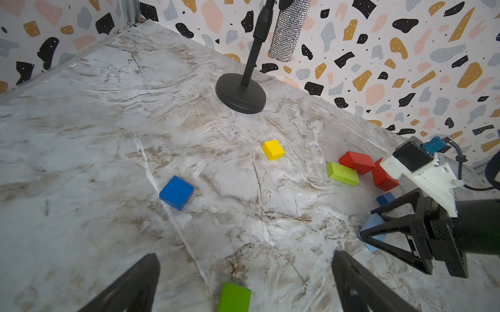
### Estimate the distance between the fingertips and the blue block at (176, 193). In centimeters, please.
around 14.9 centimeters

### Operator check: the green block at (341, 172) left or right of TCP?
right

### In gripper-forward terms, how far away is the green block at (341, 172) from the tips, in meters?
around 0.233 meters

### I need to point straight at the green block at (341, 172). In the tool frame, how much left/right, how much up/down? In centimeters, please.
right by 18.5 centimeters, down by 7.9 centimeters

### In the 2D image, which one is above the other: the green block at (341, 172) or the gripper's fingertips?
the green block at (341, 172)

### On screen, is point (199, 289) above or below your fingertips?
below

